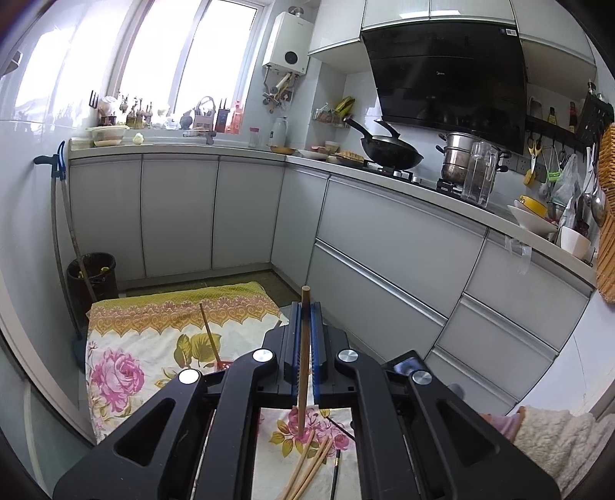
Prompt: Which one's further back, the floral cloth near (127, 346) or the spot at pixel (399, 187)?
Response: spot at pixel (399, 187)

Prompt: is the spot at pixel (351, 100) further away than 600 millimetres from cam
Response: Yes

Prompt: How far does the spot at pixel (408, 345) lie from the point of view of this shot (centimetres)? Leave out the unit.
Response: 80.8

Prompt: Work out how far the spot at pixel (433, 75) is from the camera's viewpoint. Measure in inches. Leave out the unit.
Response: 32.7

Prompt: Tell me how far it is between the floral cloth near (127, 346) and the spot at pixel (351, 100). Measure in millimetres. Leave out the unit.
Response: 1927

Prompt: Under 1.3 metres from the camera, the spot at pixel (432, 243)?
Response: Yes

